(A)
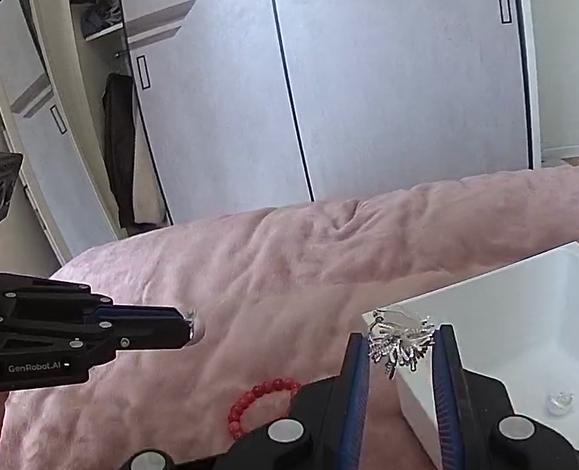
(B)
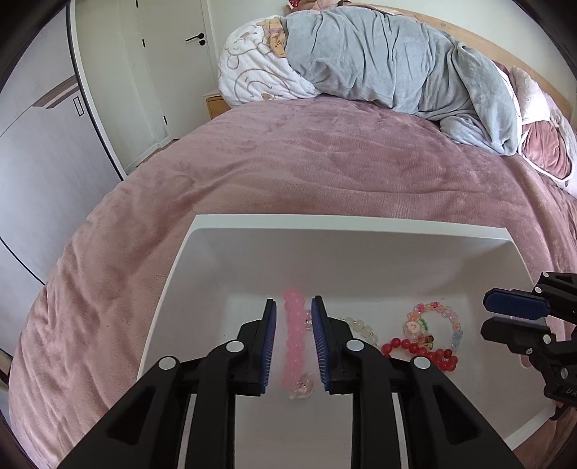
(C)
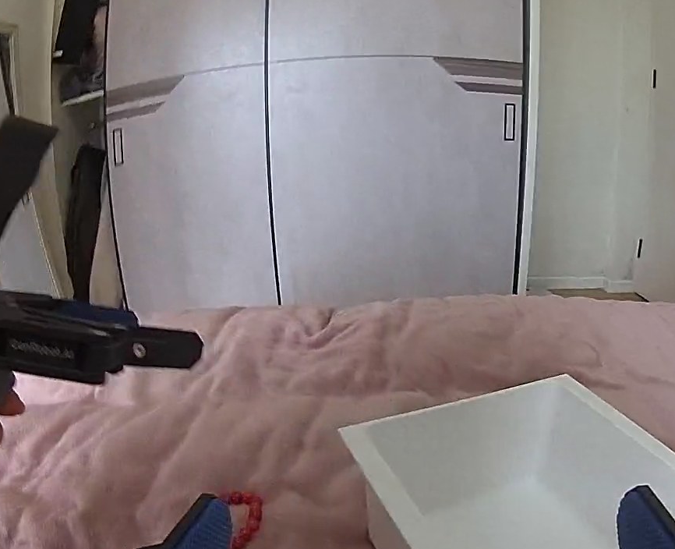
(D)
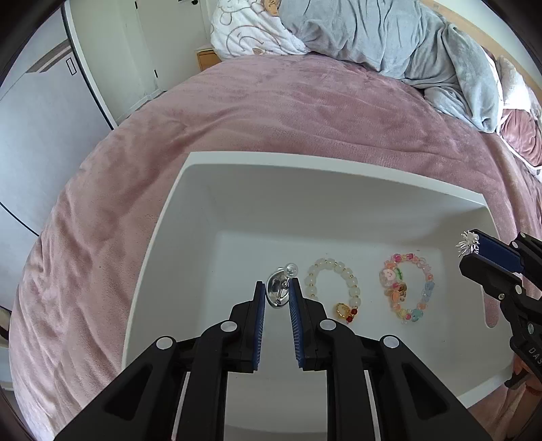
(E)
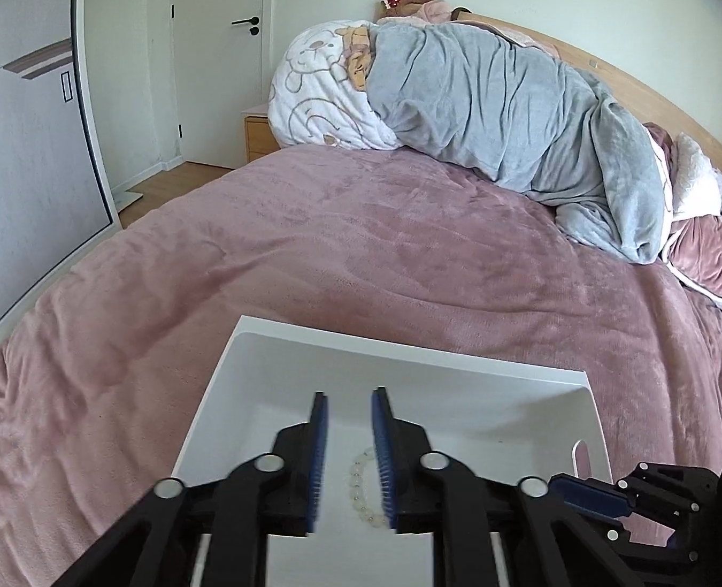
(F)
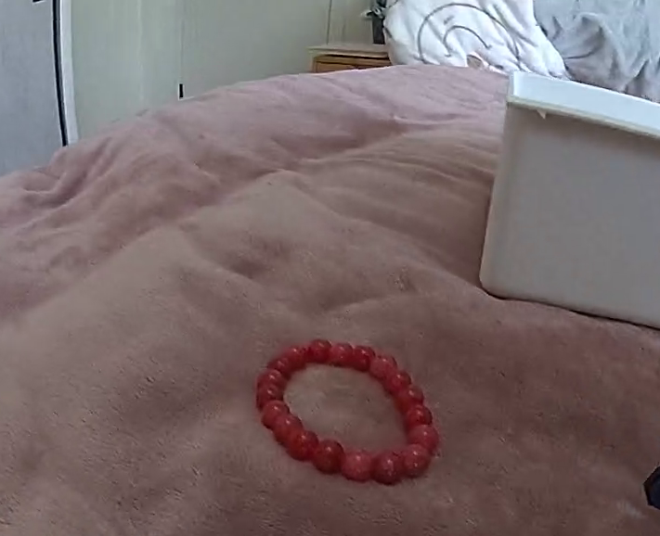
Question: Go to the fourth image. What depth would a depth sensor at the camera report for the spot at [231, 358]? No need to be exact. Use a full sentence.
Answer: The spot at [231, 358] appears at a camera distance of 3 inches.

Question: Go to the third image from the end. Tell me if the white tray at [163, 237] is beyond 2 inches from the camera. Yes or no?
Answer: Yes.

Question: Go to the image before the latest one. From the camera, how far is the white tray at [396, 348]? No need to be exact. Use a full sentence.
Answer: The distance between the lens and the white tray at [396, 348] is 9 inches.

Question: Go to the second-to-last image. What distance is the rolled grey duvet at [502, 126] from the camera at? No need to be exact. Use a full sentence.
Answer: The range from the camera to the rolled grey duvet at [502, 126] is 27 inches.

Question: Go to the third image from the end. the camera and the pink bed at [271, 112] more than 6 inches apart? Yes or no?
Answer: Yes.

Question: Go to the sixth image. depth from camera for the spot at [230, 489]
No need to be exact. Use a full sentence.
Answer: The range from the camera to the spot at [230, 489] is 6 inches.

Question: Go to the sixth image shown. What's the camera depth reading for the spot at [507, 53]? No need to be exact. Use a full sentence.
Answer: Measured from the camera, the spot at [507, 53] is 38 inches away.

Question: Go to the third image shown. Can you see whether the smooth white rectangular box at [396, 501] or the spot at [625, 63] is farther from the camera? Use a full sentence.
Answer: For the smooth white rectangular box at [396, 501] versus the spot at [625, 63], the deeper object is the spot at [625, 63].

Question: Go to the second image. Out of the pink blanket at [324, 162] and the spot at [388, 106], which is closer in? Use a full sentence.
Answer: For the pink blanket at [324, 162] versus the spot at [388, 106], closer to the camera is the pink blanket at [324, 162].

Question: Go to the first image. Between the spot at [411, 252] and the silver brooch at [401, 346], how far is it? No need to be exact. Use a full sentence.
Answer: The direct distance between the silver brooch at [401, 346] and the spot at [411, 252] works out to 16 inches.

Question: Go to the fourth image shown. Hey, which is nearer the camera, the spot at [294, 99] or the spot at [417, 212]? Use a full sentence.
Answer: Between the spot at [294, 99] and the spot at [417, 212], the lens is nearest to the spot at [417, 212].

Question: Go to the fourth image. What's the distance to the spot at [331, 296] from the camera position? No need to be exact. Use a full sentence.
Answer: The spot at [331, 296] appears at a camera distance of 7 inches.

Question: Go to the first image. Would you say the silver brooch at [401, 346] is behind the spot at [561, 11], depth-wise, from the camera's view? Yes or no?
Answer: No.

